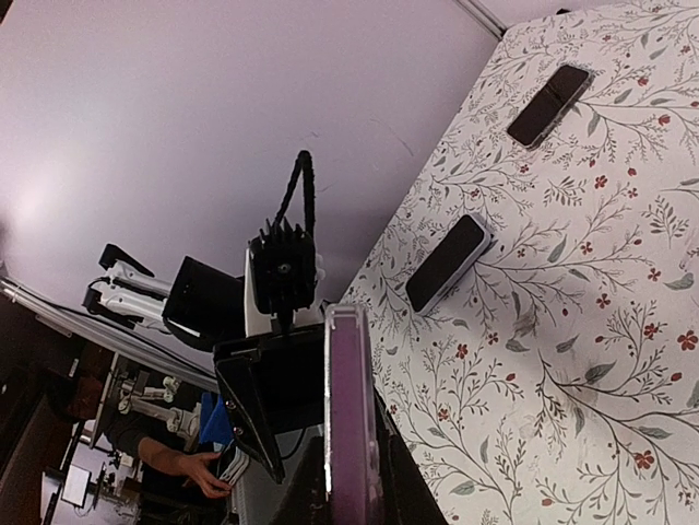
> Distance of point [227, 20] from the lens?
Approximately 56.4 cm.
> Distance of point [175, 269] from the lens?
Approximately 70.1 cm.
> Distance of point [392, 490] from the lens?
Approximately 6.5 cm.
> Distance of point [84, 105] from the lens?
Approximately 53.9 cm.
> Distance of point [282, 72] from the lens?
Approximately 63.0 cm.
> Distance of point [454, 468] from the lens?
Approximately 33.9 cm.
